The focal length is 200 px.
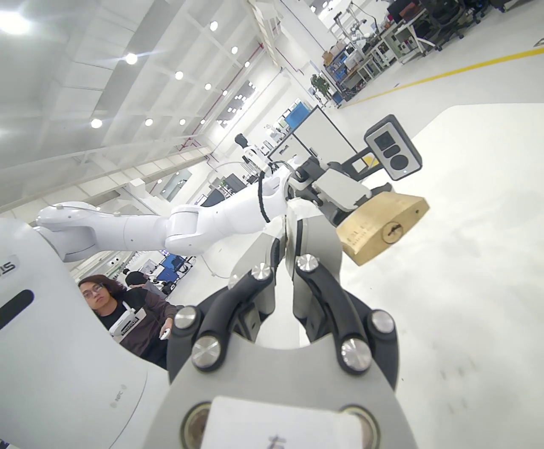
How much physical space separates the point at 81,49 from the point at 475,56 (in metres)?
5.13

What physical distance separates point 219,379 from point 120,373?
1.589 feet

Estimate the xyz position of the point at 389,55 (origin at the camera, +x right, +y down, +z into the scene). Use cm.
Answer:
(287.5, -401.1, 492.1)

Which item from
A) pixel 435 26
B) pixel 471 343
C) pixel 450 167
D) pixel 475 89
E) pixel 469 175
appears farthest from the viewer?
pixel 435 26

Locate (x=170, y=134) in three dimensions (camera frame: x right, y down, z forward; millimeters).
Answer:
(-3023, -2297, 5679)

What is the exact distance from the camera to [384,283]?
0.33 metres

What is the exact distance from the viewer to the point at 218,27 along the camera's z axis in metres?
4.20

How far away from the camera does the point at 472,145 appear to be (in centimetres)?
37.2

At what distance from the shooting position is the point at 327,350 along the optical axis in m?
0.06

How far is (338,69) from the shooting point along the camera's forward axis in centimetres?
537.4

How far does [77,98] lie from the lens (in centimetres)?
285.6

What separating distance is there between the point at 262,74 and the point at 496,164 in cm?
700.4

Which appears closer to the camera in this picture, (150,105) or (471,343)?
(471,343)

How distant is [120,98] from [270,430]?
5035 millimetres

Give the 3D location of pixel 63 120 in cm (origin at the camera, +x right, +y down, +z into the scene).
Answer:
(-342.4, -149.1, 291.8)

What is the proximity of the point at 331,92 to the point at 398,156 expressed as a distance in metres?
6.91

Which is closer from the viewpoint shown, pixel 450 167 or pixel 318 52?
pixel 450 167

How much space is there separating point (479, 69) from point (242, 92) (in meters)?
5.61

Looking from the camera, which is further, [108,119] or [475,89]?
[108,119]

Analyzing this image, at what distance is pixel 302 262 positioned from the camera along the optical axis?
8.7 cm

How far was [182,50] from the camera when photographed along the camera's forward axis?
3896 mm

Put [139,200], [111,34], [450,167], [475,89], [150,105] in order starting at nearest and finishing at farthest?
[450,167] → [475,89] → [111,34] → [150,105] → [139,200]

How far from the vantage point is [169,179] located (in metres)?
6.05
